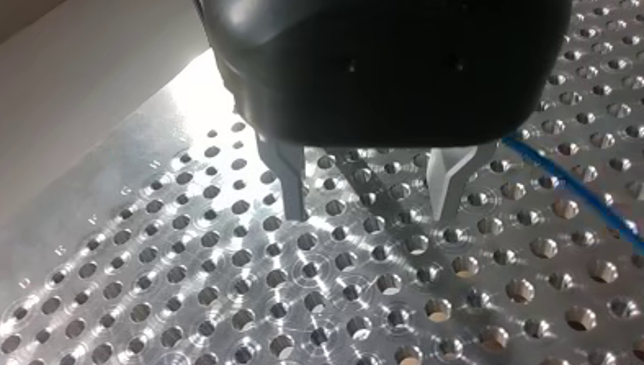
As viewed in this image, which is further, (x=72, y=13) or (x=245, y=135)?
(x=72, y=13)

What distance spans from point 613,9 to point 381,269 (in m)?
0.19

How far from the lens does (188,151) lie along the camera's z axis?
260 millimetres

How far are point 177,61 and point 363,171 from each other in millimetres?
1528

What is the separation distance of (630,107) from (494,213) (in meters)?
0.08

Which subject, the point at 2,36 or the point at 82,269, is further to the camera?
the point at 2,36

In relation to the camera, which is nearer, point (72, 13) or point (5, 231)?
point (5, 231)

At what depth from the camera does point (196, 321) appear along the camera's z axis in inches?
7.53

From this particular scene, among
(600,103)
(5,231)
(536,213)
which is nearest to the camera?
(536,213)

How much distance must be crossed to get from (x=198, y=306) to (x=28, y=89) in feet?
6.06

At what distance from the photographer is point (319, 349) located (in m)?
0.17

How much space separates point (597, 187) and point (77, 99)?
1693 millimetres

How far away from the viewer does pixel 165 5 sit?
190.6 centimetres

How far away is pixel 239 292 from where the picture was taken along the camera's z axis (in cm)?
19.6

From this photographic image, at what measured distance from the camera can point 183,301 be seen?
19.9 cm

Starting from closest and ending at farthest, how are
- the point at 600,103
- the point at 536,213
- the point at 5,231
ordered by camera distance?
the point at 536,213
the point at 600,103
the point at 5,231

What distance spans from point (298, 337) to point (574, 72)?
6.83 inches

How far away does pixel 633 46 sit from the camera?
234 millimetres

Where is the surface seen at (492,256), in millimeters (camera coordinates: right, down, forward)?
(62, 27, 180)

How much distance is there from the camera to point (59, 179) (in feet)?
0.89

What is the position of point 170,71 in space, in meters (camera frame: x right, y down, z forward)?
(-0.476, -0.350, 1.586)

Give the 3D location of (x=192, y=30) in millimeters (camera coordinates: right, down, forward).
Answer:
(-445, -521, 1729)

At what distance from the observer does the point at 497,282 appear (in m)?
0.17
